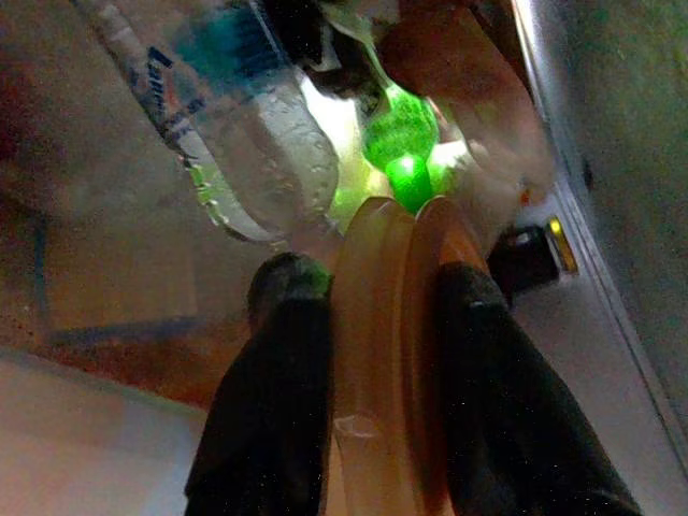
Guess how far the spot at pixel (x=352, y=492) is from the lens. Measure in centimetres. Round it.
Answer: The camera is 7cm from the spot at pixel (x=352, y=492).
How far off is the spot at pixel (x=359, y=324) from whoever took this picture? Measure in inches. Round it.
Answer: I'd estimate 3in.
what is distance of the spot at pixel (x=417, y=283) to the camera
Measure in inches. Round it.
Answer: Roughly 3in from the viewpoint.
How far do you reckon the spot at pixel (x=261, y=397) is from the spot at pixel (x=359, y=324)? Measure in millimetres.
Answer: 23mm or so.
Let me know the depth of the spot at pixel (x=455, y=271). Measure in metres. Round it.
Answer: The depth is 0.09m.
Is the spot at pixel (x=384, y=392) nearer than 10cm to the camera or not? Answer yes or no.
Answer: yes
